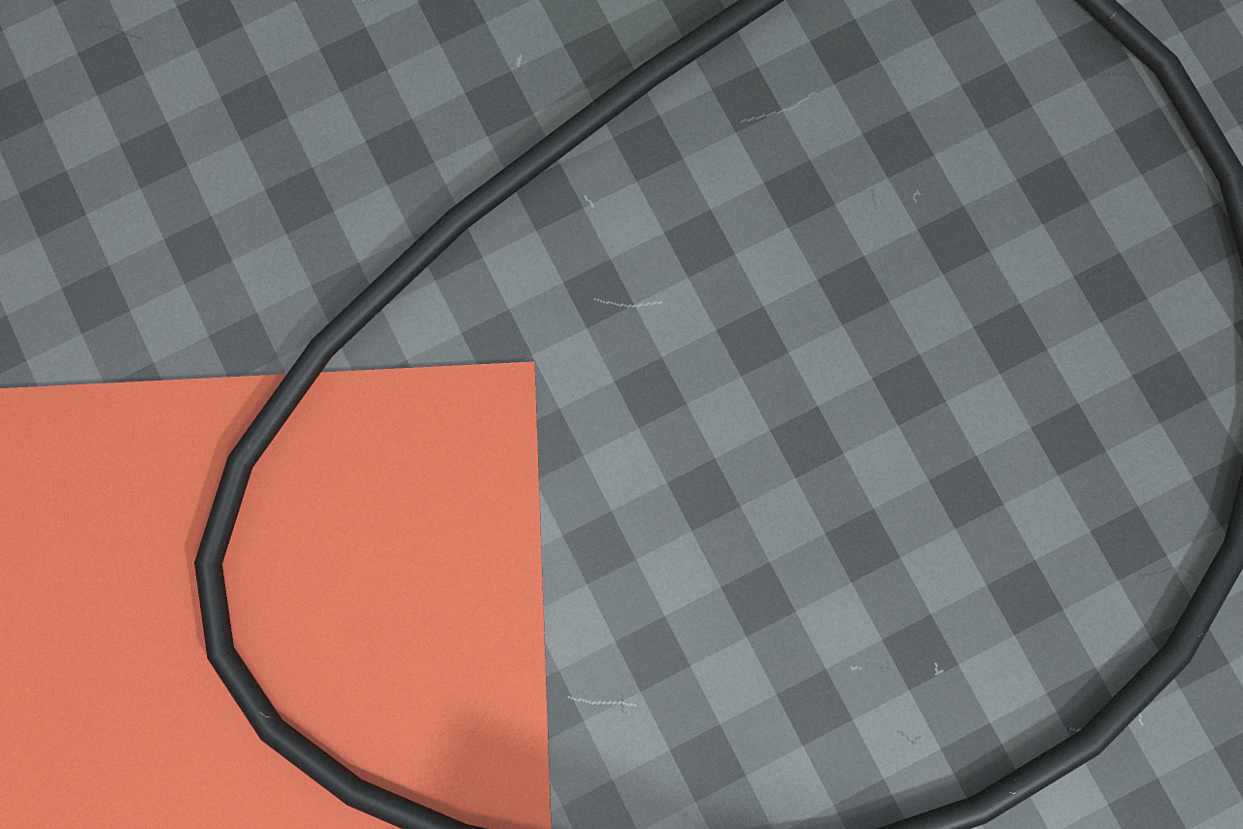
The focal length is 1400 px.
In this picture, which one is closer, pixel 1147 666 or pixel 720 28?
pixel 1147 666

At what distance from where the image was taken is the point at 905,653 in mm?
241

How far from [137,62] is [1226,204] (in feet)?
0.666

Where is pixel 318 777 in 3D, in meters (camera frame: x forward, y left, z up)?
(0.235, 0.051, -0.061)

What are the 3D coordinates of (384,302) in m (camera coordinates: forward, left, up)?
(0.250, 0.043, 0.020)

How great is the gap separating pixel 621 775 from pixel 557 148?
11.2 centimetres

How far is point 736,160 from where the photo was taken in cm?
25.8

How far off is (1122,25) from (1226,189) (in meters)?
0.035

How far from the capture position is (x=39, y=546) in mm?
247

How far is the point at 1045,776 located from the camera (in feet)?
0.760

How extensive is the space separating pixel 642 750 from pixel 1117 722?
0.080 meters

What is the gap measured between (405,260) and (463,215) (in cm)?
1.3

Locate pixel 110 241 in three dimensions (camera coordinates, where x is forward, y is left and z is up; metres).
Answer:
(0.258, 0.095, 0.032)

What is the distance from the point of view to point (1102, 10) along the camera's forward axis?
256 mm

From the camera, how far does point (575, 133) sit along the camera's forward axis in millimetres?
254

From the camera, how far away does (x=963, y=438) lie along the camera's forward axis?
24.8 centimetres

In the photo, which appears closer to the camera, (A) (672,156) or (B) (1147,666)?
(B) (1147,666)

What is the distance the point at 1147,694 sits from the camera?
0.766 feet

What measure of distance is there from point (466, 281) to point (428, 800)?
92 millimetres

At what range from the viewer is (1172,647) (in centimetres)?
23.5

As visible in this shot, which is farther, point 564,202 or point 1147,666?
point 564,202
